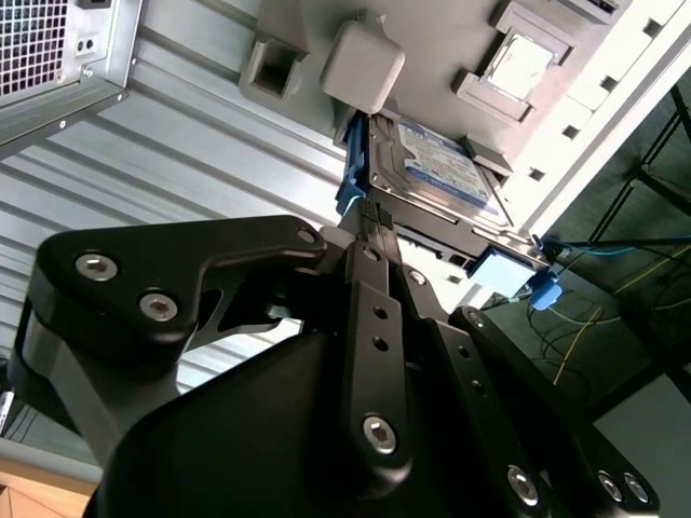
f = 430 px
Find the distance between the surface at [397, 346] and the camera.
Roughly 3.5in.
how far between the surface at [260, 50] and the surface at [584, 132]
Roughly 9.8in.
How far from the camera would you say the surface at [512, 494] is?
Roughly 2.5in.
